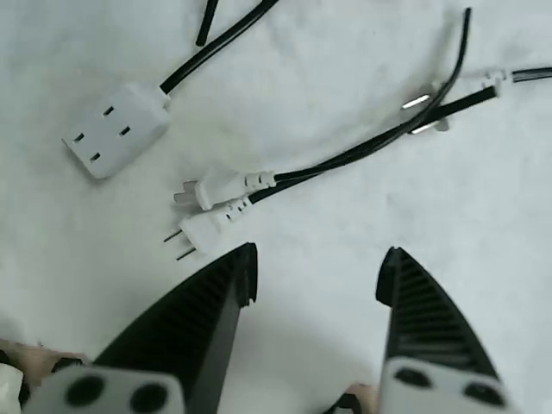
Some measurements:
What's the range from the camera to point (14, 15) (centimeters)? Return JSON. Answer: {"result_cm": 21.5}
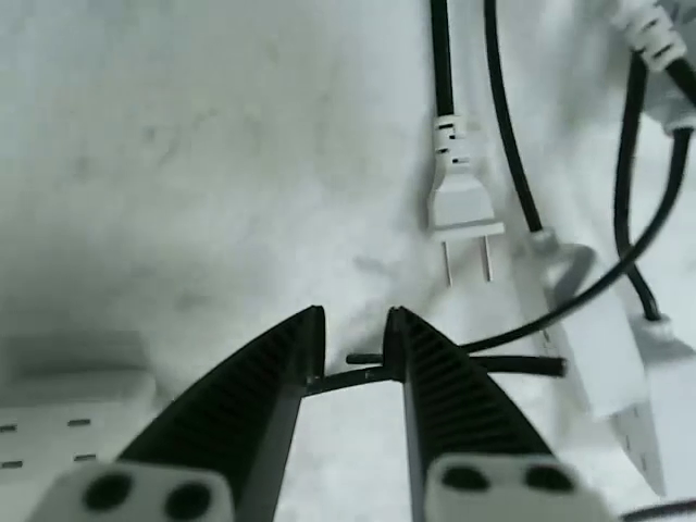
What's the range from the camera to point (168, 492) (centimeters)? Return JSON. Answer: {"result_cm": 7.1}
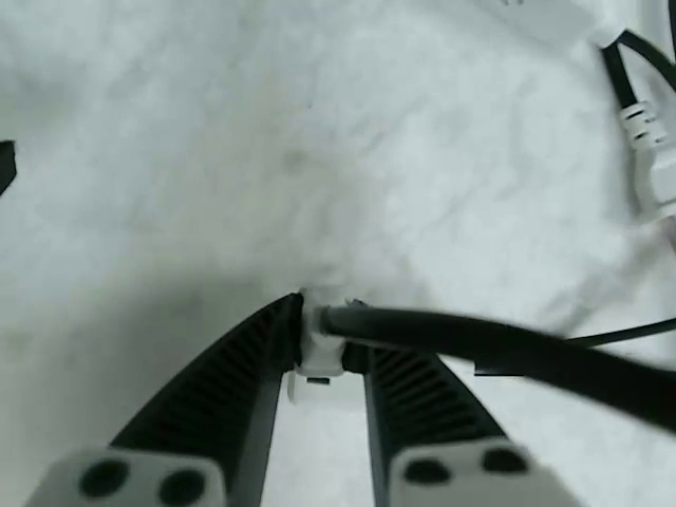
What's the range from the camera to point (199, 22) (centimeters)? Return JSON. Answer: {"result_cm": 15.5}
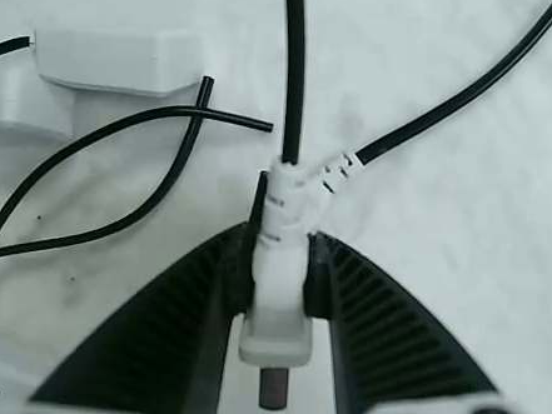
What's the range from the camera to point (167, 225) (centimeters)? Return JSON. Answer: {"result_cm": 20.3}
